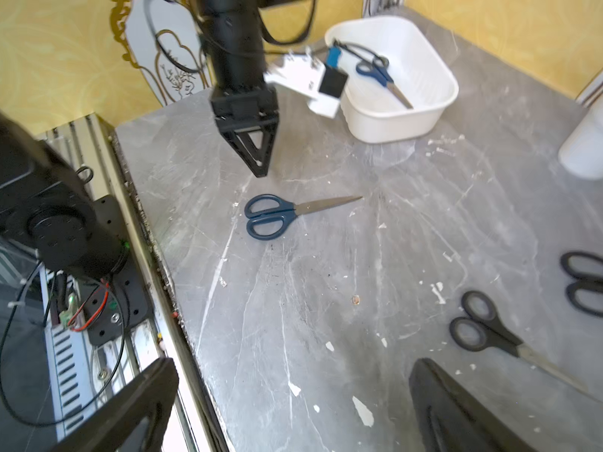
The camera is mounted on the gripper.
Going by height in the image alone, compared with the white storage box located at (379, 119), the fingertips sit lower.
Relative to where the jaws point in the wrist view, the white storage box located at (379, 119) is 5 cm up.
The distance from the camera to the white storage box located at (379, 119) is 37 cm.
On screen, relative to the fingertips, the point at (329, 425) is lower.
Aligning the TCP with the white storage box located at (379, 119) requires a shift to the right.
